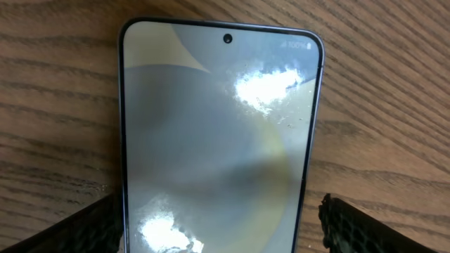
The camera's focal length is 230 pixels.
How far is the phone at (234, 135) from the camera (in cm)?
9.4
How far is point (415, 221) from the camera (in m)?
0.12
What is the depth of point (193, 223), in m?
0.10
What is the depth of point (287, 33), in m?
0.09
